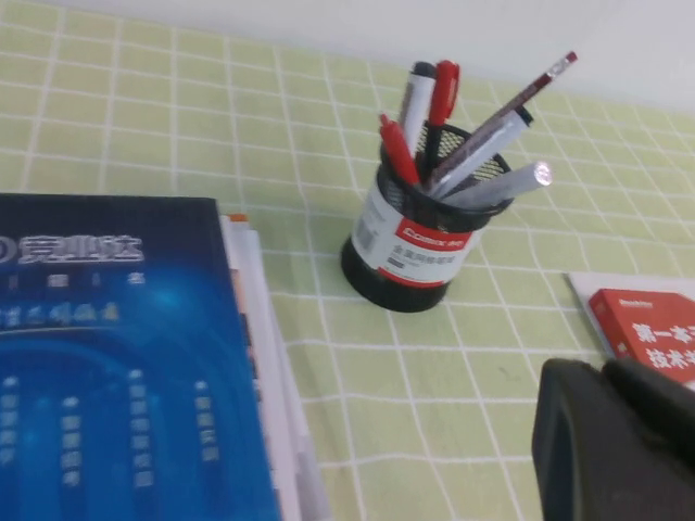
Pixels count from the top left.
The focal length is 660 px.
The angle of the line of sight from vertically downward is 47 deg.
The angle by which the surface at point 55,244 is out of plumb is 89 deg.
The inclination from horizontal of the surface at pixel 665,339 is 1 deg.
